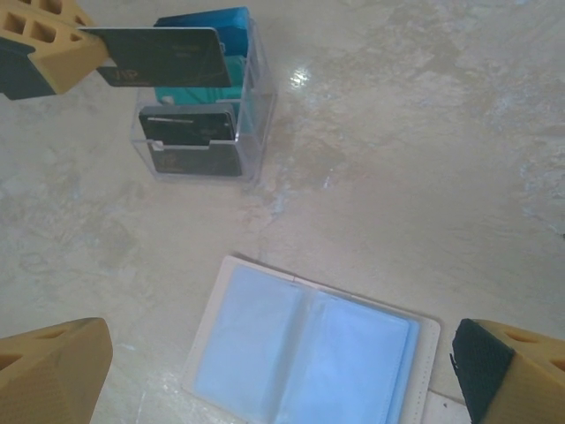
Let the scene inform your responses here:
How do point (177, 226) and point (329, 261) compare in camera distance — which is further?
point (177, 226)

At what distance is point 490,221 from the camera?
231 millimetres

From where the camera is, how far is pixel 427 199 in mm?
248

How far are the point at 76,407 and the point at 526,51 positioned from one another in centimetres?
34.0

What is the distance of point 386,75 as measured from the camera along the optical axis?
0.292 metres

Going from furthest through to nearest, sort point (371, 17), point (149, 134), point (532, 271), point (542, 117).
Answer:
point (371, 17), point (149, 134), point (542, 117), point (532, 271)

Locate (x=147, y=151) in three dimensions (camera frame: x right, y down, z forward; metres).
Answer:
(-0.116, -0.051, 0.302)

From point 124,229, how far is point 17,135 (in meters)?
0.229

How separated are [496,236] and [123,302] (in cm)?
29.3

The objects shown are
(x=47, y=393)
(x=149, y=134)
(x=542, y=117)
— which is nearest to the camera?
(x=47, y=393)

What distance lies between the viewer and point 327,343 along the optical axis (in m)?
0.232

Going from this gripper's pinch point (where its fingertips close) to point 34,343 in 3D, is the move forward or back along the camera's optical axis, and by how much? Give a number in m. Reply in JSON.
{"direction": "back", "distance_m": 0.018}

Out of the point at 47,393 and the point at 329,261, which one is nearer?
the point at 47,393

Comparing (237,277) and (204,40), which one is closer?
(204,40)

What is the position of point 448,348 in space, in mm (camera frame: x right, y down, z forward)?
(105, 86, 215)

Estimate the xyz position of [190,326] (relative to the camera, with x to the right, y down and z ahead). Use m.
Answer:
(-0.071, 0.091, 0.272)

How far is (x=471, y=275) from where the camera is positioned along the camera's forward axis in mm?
224

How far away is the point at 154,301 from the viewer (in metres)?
0.289

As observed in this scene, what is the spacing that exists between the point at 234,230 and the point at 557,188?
0.230 m

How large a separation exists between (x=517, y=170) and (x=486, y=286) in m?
0.084

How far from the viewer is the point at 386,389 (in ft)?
0.704

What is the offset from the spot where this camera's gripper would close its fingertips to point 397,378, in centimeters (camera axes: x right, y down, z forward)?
(7.2, 7.1, 12.1)

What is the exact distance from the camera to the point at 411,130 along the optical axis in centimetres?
26.9

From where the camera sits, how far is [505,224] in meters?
0.228

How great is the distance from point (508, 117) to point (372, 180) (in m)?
0.106

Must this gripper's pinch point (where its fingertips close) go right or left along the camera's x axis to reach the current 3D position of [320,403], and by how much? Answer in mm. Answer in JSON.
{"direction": "right", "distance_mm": 25}

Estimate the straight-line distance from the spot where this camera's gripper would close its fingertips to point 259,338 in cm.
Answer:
16.5
